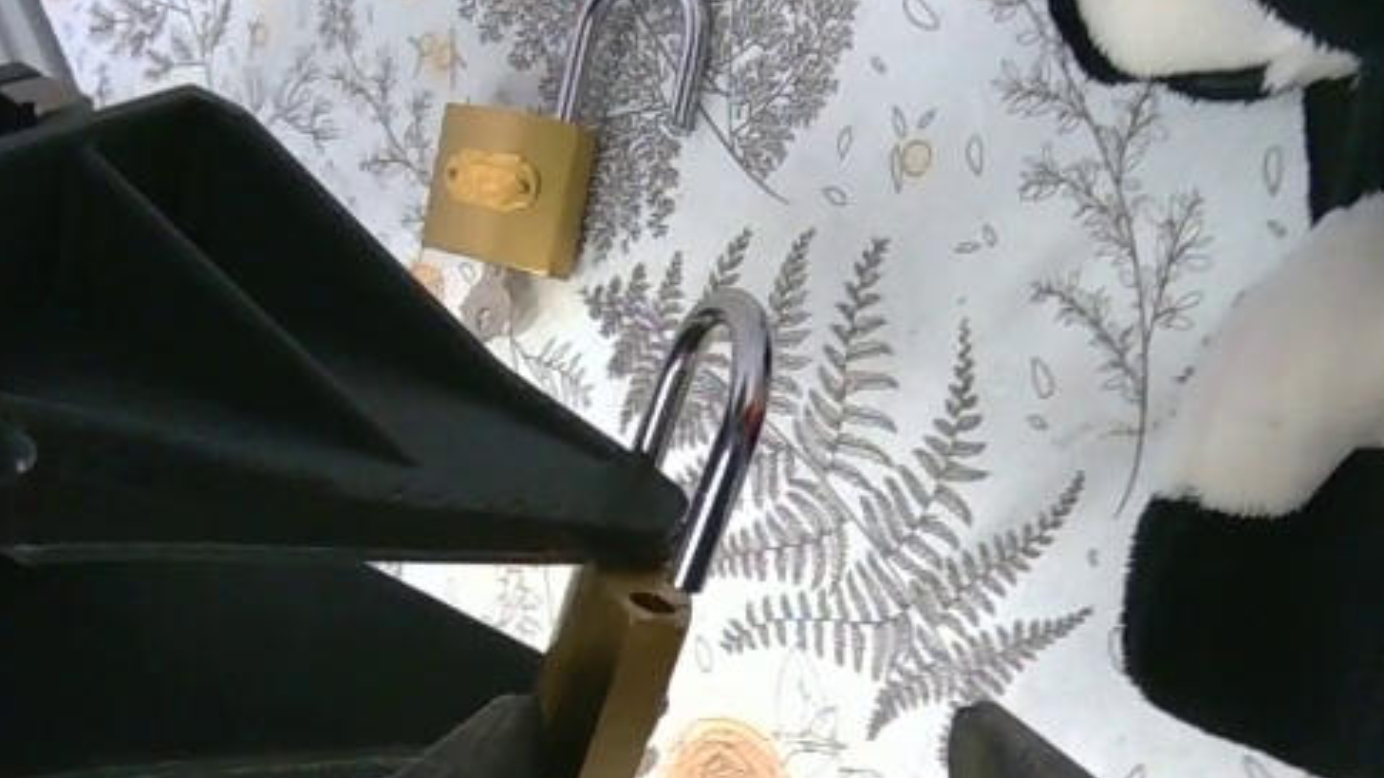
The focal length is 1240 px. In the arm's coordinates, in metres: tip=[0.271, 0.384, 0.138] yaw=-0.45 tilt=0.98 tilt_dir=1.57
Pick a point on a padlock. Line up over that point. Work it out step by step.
Padlock: pixel (613, 702)
Going straight down, the gripper lands at: (1093, 645)
Offset right in the picture ≈ -0.011 m
Offset up in the picture ≈ 0.004 m
Picture right, in the arm's axes = (cos(yaw), sin(yaw)) = (cos(-0.45), sin(-0.45)) = (0.900, -0.435)
Picture up, in the arm's axes = (-sin(yaw), cos(yaw)) = (0.435, 0.900)
Move = offset right × picture right + offset up × picture up = -0.011 × (0.900, -0.435) + 0.004 × (0.435, 0.900) = (-0.008, 0.008) m
New position = tip + move = (0.271, 0.384) + (-0.008, 0.008) = (0.263, 0.392) m
Length of the move = √((-0.008)² + 0.008²) = 0.011 m
Lined up before moving (within 0.02 m)? 0.011 < 0.02, so yes
